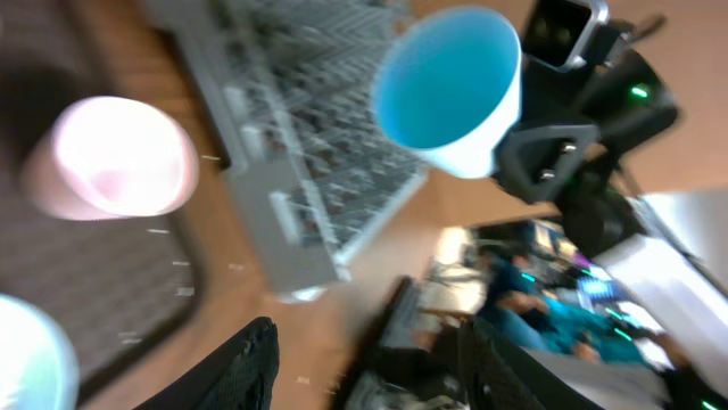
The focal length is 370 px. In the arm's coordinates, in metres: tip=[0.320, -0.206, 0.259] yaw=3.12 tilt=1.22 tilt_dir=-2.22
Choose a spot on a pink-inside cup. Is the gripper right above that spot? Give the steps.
Pink-inside cup: pixel (112, 166)
Spot straight below the gripper: (15, 347)
Offset right in the picture ≈ 0.013 m
Offset up in the picture ≈ 0.120 m
Picture right, in the arm's axes = (cos(yaw), sin(yaw)) = (cos(3.12), sin(3.12)) = (-1.000, 0.022)
Picture up, in the arm's axes = (-sin(yaw), cos(yaw)) = (-0.022, -1.000)
Move = offset right * picture right + offset up * picture up = 0.013 * (-1.000, 0.022) + 0.120 * (-0.022, -1.000) = (-0.016, -0.120) m
Target = tip + move = (0.320, -0.206) + (-0.016, -0.120) = (0.304, -0.326) m
Distance to move = sqrt((-0.016)^2 + (-0.120)^2) = 0.121 m
Lined up (within 0.02 m)? 0.121 >= 0.02, so no
